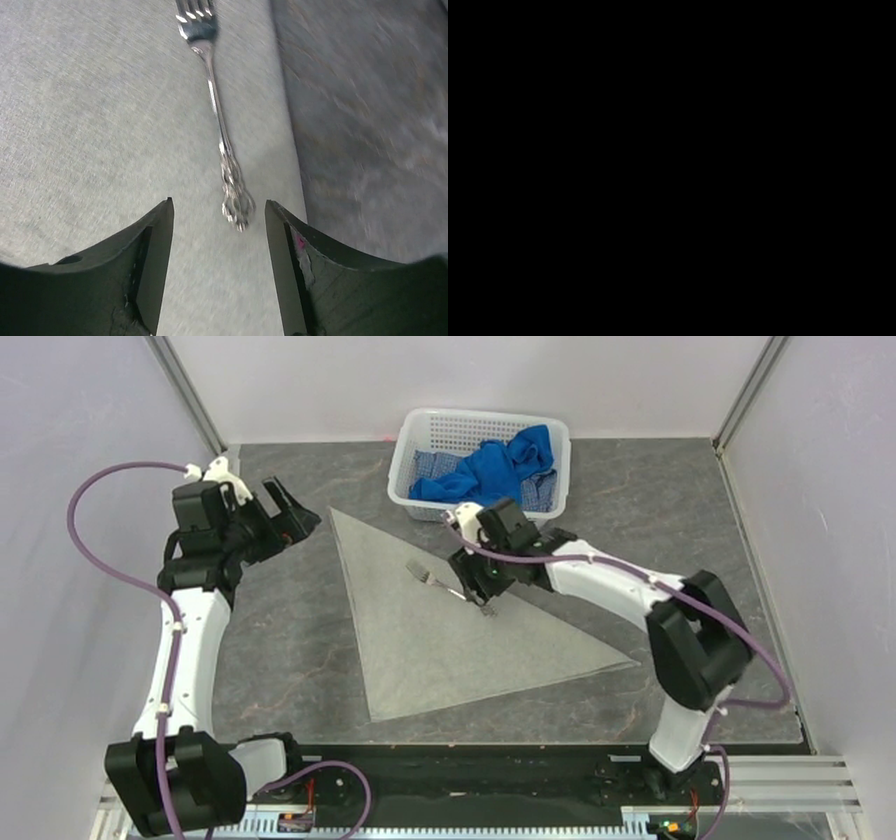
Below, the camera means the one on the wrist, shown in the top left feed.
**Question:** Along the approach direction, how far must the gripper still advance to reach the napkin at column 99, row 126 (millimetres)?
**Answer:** ~85 millimetres

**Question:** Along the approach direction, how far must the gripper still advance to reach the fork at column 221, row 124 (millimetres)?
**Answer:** ~79 millimetres

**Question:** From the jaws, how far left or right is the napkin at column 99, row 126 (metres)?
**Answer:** 0.10 metres left

